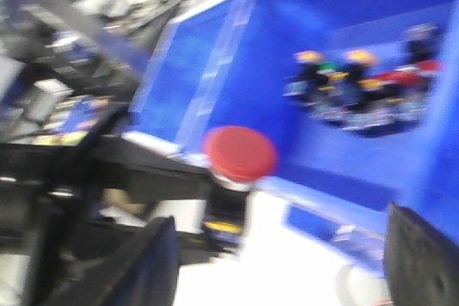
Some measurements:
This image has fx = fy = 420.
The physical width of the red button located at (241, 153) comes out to 3.8 centimetres.
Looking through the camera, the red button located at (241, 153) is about 21.5 centimetres away.
